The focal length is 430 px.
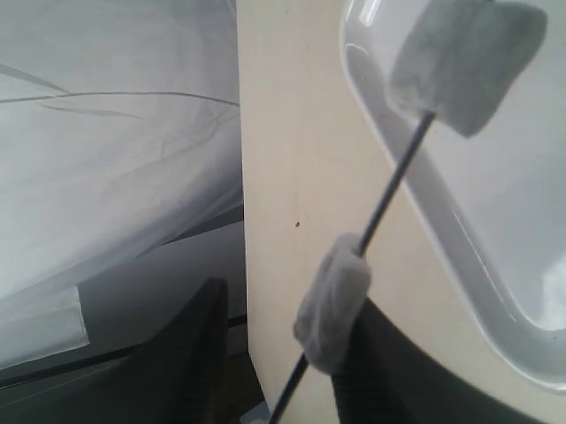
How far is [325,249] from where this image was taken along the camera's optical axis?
38.3 cm

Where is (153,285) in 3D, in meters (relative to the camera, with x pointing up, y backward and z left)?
(-0.283, -1.347, 0.394)

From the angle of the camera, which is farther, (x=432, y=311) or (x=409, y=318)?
(x=409, y=318)

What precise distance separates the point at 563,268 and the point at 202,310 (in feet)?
0.43

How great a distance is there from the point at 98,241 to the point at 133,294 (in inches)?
21.29

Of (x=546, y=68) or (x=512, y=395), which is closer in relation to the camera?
(x=546, y=68)

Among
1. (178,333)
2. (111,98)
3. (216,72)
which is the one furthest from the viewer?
(216,72)

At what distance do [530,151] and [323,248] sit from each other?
246 millimetres

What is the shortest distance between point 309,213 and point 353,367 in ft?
1.02

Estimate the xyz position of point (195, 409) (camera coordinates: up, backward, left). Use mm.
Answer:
(-37, -76, 15)

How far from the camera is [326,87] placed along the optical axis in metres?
0.30

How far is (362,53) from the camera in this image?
0.772 ft

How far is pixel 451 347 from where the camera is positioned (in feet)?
0.78

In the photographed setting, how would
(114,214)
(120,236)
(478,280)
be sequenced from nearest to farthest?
1. (478,280)
2. (114,214)
3. (120,236)

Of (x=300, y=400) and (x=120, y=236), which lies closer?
(x=300, y=400)

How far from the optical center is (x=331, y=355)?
0.322 feet

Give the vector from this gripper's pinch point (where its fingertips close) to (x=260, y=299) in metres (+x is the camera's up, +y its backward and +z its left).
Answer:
(-0.147, -0.623, 0.035)

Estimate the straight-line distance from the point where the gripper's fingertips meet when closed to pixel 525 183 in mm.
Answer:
105

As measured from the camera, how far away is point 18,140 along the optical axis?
23.98 inches

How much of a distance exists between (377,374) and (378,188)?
201 mm

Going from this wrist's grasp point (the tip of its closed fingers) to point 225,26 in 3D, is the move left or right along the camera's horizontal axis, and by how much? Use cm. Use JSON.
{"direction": "left", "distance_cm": 7.9}

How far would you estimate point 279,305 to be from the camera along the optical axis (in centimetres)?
61.8

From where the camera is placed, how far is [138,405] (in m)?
0.06

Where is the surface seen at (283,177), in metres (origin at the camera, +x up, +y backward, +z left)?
(0.017, -0.444, -0.002)

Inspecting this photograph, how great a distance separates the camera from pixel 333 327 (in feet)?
0.32

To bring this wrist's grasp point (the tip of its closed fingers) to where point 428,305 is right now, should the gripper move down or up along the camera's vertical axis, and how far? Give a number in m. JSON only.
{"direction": "down", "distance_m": 0.031}

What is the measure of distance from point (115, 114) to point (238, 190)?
0.43 meters
